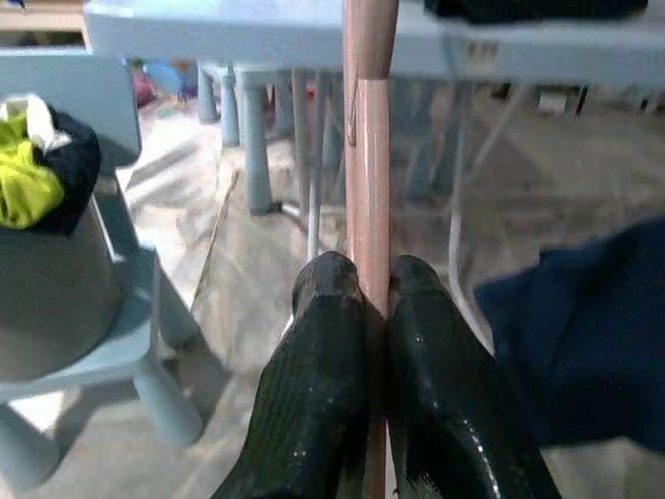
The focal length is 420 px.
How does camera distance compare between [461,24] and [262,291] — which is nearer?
[461,24]

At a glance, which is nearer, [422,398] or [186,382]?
[422,398]

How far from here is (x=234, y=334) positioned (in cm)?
103.0

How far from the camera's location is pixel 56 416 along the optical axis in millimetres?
868

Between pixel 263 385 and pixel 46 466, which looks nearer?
pixel 263 385

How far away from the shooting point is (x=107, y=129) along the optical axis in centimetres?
68.3

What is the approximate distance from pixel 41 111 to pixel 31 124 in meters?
0.020

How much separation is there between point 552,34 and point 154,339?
69.6cm

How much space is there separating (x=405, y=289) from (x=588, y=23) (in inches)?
21.38

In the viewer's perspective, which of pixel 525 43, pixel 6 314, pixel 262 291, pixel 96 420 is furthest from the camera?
pixel 262 291

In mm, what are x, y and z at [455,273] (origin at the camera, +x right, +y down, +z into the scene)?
(296, 70, 1015)

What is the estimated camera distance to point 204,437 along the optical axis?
844 mm

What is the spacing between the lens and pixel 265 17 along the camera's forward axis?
1.355 feet

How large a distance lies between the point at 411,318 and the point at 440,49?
42.2 cm

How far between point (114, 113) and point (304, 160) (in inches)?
15.26

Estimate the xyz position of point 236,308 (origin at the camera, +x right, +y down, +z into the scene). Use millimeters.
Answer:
(-252, 164, 1092)

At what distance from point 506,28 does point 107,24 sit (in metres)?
0.403

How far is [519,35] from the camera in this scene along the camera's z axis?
0.423 meters

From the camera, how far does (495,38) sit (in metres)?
0.418

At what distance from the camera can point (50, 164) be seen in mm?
458

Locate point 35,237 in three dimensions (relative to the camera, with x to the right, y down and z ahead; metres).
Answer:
(-0.361, -0.009, 0.506)

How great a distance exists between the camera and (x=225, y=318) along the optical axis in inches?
41.91

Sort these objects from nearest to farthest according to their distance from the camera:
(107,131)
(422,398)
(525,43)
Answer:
1. (422,398)
2. (525,43)
3. (107,131)
